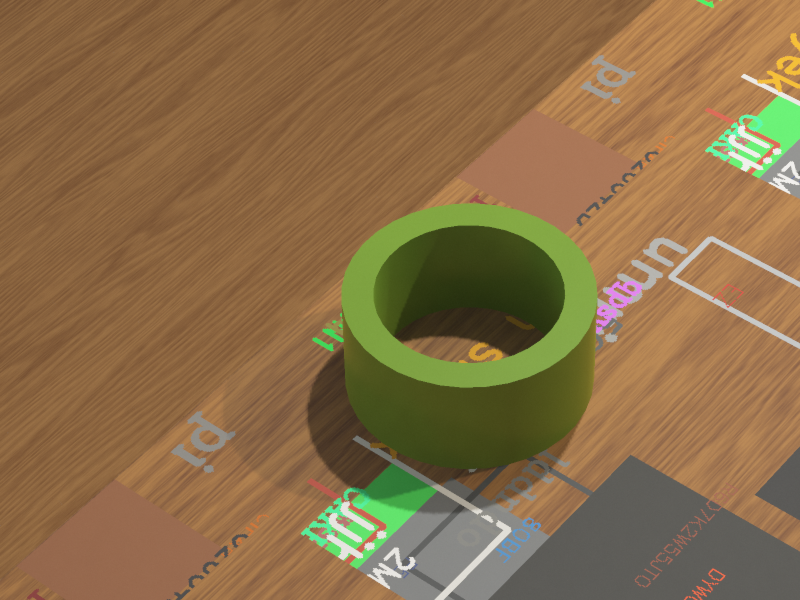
the camera and point (196, 94) more than 4 meters apart? Answer yes or no.
no
What distance separates point (61, 505) from the camera in m? Reply in plain English.
2.27 meters.
Measure point (673, 144) to point (368, 225), straight line. (in m) Reply in plain English.
Approximately 1.22 meters.
Answer this for the image: point (368, 225) closer to the camera than point (532, 430)? Answer yes or no.
no
does point (673, 144) sit closer to the lens than point (37, 321) does
Answer yes or no.
yes
Depth reading at point (245, 298) in m? Reply in plain English.
About 2.42 meters from the camera.
